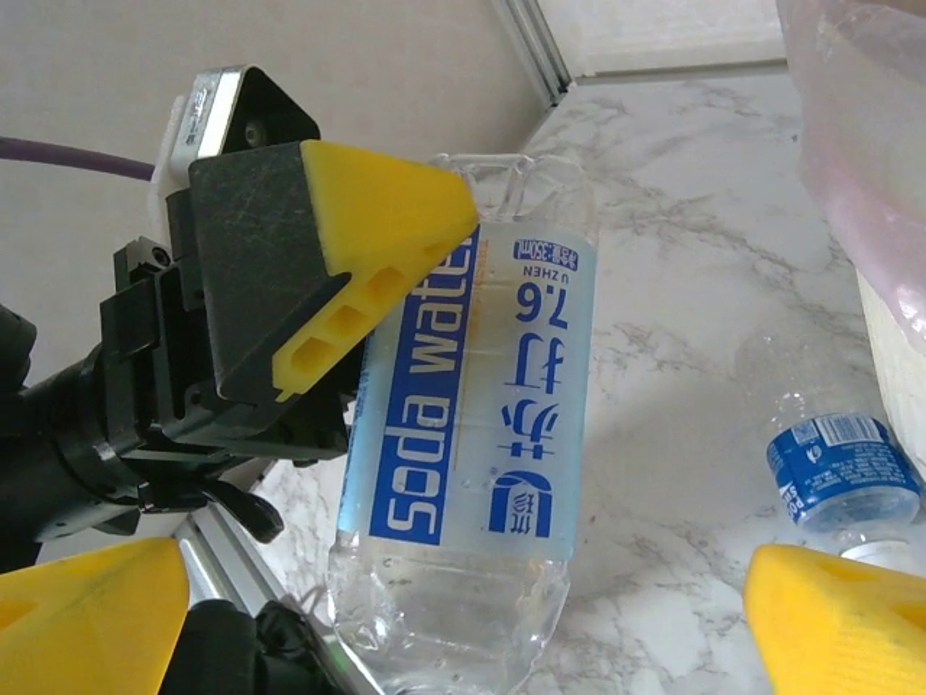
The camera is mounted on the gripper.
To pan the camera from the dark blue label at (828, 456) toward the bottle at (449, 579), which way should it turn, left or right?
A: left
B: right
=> A
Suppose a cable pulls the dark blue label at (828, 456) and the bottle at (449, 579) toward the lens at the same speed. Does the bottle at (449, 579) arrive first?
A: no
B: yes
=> B
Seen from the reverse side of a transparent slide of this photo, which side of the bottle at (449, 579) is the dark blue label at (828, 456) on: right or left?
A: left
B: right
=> A
